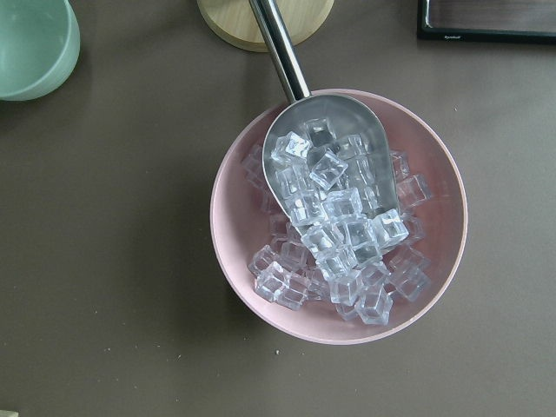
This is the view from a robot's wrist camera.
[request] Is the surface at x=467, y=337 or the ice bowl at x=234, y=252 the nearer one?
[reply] It's the ice bowl at x=234, y=252.
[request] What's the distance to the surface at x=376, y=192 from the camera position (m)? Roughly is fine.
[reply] About 0.32 m.
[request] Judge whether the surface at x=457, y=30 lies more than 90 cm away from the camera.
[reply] No.
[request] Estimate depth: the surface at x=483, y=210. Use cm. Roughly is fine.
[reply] The depth is 40 cm.
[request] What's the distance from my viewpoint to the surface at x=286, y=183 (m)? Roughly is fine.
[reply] Around 0.32 m.
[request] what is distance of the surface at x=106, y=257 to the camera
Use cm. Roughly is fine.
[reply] Looks like 42 cm.
